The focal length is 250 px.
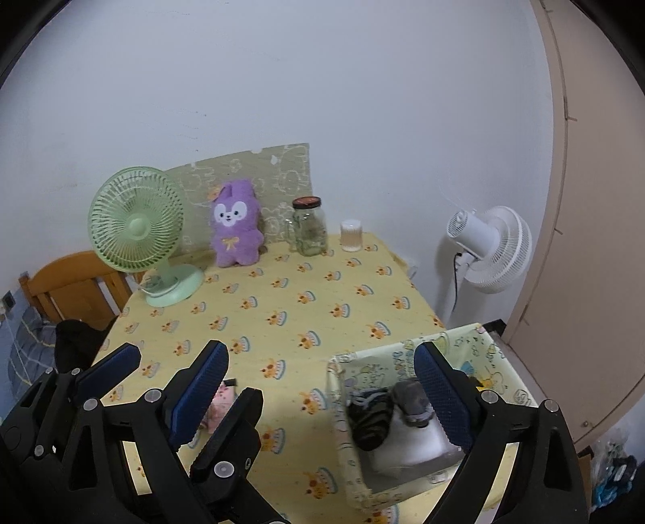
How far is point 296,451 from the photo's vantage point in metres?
0.24

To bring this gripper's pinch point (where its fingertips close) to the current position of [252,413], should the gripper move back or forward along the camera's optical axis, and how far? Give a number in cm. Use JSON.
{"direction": "back", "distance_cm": 3.3}

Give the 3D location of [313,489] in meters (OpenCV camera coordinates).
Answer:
(-0.007, 0.237, 0.200)

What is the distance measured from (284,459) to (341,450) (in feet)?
0.39

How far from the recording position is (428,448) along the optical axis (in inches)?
7.89

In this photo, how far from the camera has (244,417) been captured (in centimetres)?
8.7

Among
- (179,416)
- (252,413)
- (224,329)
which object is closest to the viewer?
(179,416)

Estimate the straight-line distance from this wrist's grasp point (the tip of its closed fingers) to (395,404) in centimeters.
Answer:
17.4

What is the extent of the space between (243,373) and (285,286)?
0.23 meters

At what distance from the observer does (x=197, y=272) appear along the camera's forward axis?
1.944ft

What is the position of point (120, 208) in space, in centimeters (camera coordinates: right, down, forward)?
(-36.9, -12.4, 33.5)

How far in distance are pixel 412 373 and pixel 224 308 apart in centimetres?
38.2

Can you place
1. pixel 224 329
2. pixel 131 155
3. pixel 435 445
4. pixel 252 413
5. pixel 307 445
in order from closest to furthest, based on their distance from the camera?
pixel 252 413, pixel 435 445, pixel 307 445, pixel 224 329, pixel 131 155

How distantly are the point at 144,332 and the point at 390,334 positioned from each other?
1.631ft

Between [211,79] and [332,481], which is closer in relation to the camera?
[332,481]

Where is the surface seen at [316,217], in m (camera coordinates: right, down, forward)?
(-0.010, -0.145, 0.597)

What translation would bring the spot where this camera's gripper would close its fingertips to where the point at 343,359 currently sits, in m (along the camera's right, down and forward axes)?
(0.022, 0.049, 0.117)

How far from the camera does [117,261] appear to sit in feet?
1.23

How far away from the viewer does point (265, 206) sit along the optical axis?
674 mm

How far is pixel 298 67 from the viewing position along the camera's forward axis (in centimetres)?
47.5

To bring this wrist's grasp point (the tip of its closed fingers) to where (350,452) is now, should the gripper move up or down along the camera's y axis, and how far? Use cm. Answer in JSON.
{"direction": "down", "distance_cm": 10.4}

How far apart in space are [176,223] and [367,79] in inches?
23.91

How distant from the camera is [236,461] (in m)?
0.07

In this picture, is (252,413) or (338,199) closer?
(252,413)

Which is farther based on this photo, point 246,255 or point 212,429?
point 246,255

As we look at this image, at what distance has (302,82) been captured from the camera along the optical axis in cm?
50.2

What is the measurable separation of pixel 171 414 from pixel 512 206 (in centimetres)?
116.4
